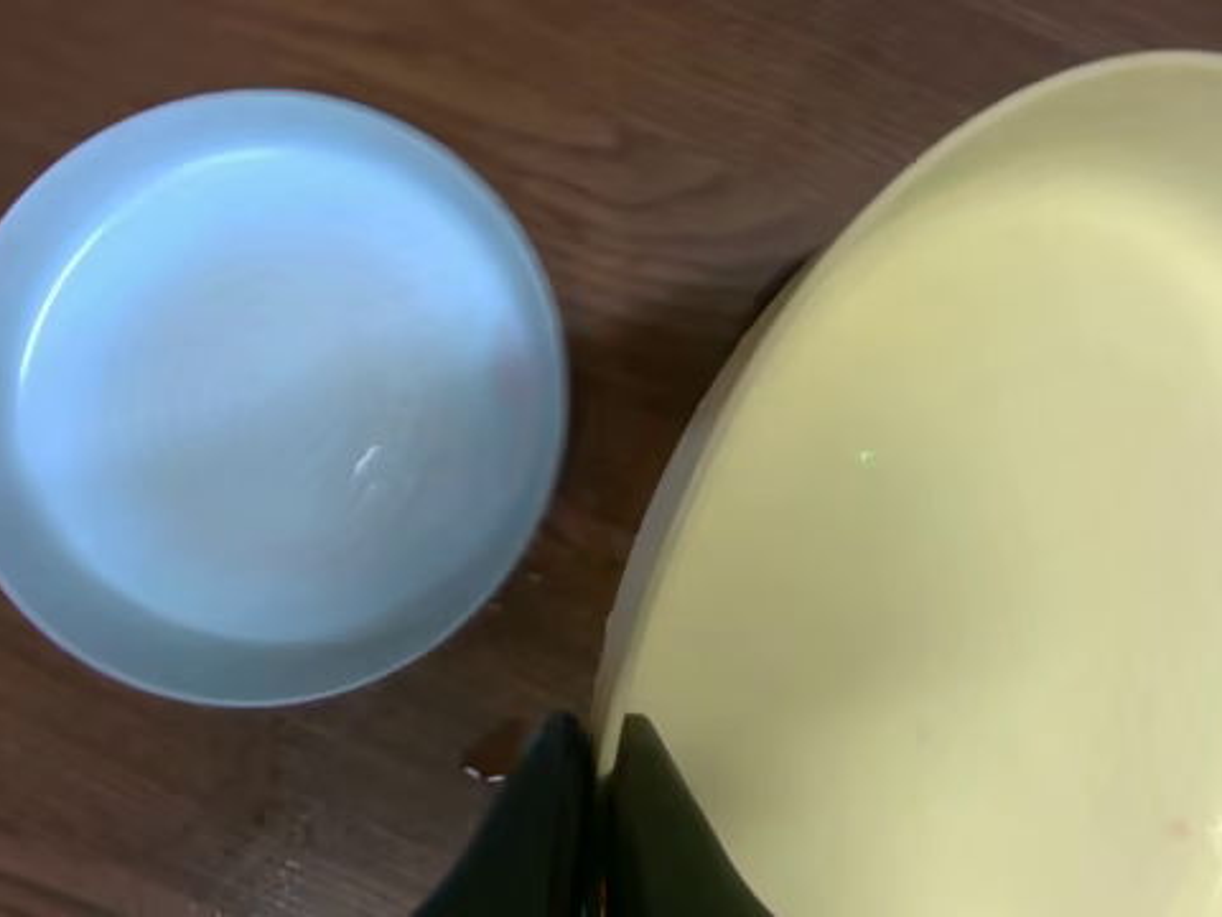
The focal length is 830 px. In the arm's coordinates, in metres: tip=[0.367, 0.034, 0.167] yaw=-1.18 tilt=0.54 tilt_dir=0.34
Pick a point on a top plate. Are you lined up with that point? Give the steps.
Top plate: at (253, 370)
Where the gripper would land: (574, 610)
Gap right in the picture ≈ -0.105 m
Gap up in the picture ≈ 0.077 m
Picture right, in the arm's axes = (cos(yaw), sin(yaw)) = (cos(-1.18), sin(-1.18)) = (0.381, -0.925)
Picture up, in the arm's axes = (-sin(yaw), cos(yaw)) = (0.925, 0.381)
Move = gap right · picture right + gap up · picture up = -0.105 · (0.381, -0.925) + 0.077 · (0.925, 0.381) = (0.031, 0.126) m
Goal = tip + move = (0.367, 0.034) + (0.031, 0.126) = (0.398, 0.160) m
Length of the move = √(0.031² + 0.126²) = 0.130 m
Lined up (within 0.02 m)? 0.130 ≥ 0.02, so no
